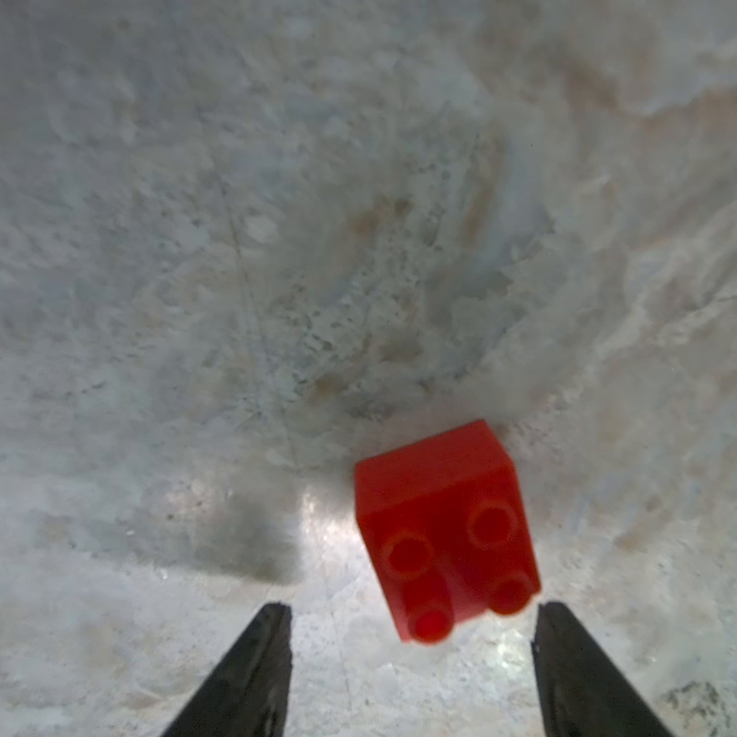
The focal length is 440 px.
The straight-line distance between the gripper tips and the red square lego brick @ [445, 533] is 0.026 m.
